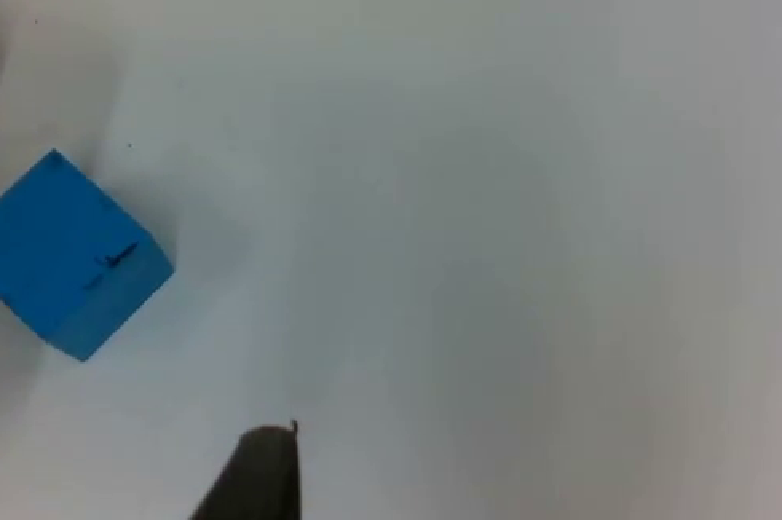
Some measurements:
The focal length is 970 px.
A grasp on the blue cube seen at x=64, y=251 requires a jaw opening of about 64 mm.
